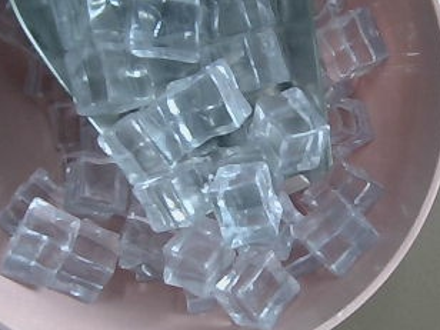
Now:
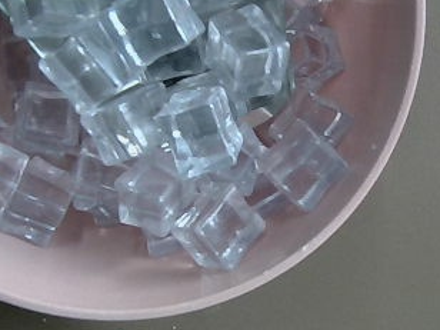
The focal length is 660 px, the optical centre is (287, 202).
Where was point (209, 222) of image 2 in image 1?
[249, 286]
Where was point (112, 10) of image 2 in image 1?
[169, 97]
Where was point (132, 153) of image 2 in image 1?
[178, 219]
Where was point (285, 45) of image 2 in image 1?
[325, 127]
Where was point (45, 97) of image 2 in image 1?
[95, 163]
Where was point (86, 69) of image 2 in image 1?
[140, 144]
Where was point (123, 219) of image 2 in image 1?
[167, 280]
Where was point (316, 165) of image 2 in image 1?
[348, 232]
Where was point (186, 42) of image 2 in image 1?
[237, 125]
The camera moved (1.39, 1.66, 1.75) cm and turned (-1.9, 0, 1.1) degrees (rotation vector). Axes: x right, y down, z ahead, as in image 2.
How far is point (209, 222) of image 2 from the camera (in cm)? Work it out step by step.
Same point in image 1: (249, 286)
Lens distortion: small
Corrected for the turn = (249, 286) rotated by (1.9, 0, -1.1) degrees = (251, 265)
Disparity in y = 265 - 222 = 43 px
Pixels from centre = 265 - 202 = 63 px
Depth = (focal length × move down - pixels from centre × move ahead) / disparity = (660 × 1.66 - 63 × 1.75) / 43 = (1095.6 - 110.25) / 43 = 985.35 / 43 = 22.9 cm
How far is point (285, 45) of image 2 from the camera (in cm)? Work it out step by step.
Same point in image 1: (325, 127)
Lens distortion: small
Corrected for the turn = (325, 127) rotated by (1.9, 0, -1.1) degrees = (324, 104)
Disparity in y = 104 - 45 = 59 px
Pixels from centre = 104 - 202 = -98 px
Depth = (focal length × move down - pixels from centre × move ahead) / disparity = (660 × 1.66 - (-98) × 1.75) / 59 = (1095.6 - (-171.5)) / 59 = 1267.1 / 59 = 21.5 cm
